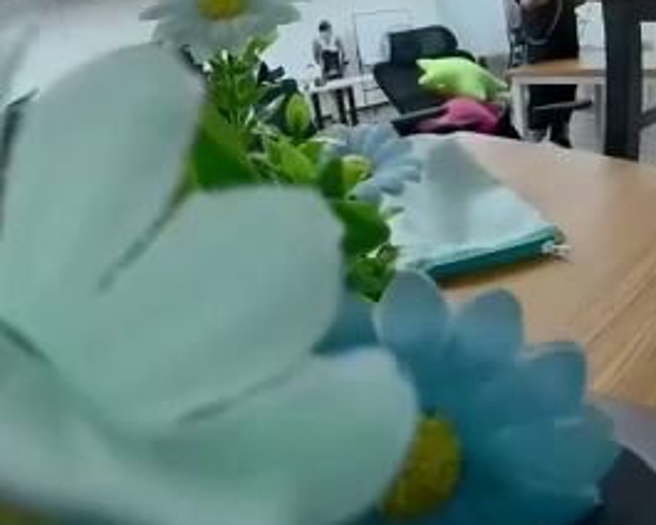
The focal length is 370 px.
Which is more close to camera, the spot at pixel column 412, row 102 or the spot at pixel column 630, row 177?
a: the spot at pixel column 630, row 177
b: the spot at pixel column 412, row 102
a: the spot at pixel column 630, row 177
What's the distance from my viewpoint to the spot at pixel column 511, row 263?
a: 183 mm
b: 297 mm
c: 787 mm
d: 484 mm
b: 297 mm
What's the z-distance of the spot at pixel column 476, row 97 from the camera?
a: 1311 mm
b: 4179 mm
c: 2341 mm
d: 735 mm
a: 1311 mm
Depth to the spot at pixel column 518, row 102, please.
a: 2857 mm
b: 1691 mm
b: 1691 mm
